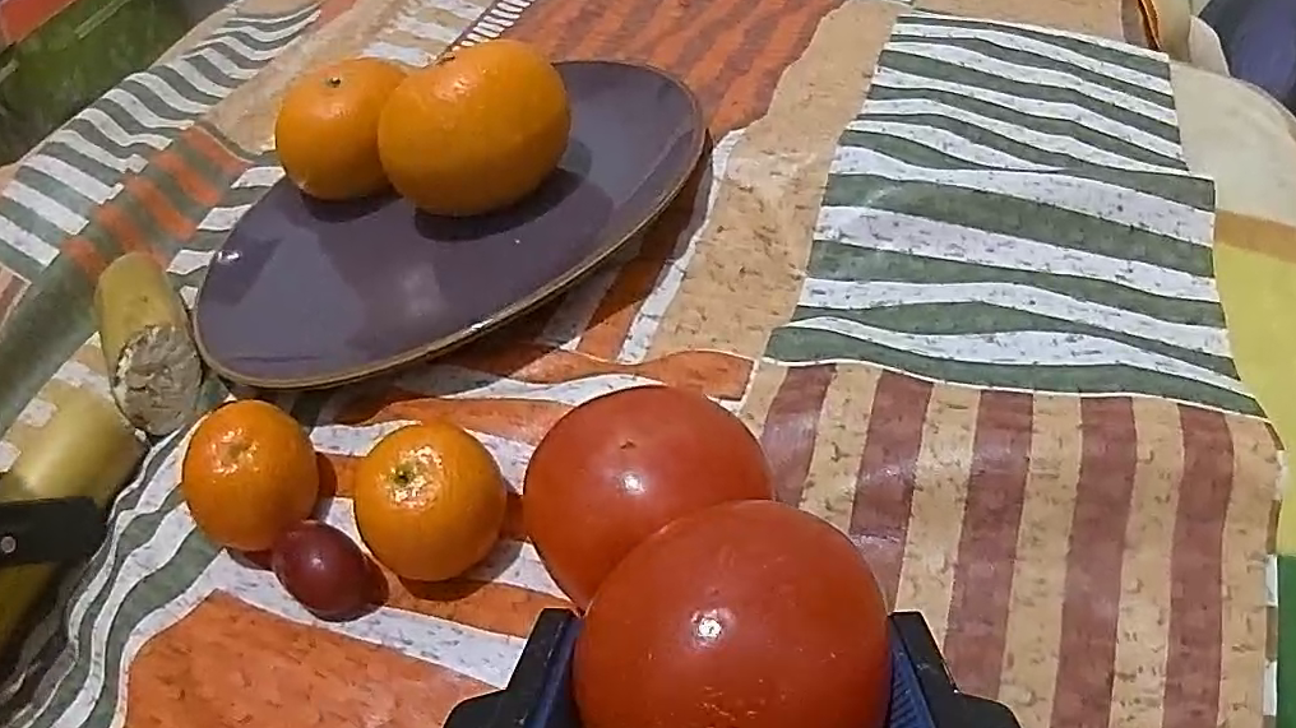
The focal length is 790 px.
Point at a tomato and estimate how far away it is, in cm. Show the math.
Position in the image: (637, 458)
Opposite edges: (529, 537), (732, 416)
Size in pixels = √((732 - 529)² + (537 - 416)²) = 236 px
Real size ≈ 4.3 cm
Distance from the camera = focal length × real size / size in pixels = 790 × 4.3 / 236 = 14.4 cm
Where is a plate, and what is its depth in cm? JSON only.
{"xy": [318, 291], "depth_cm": 24.2}
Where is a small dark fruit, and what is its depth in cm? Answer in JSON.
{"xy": [318, 562], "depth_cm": 15.7}
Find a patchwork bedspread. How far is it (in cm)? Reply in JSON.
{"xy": [1035, 302], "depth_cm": 20.4}
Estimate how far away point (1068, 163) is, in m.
0.245
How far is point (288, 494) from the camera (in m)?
0.170
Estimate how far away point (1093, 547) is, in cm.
15.4
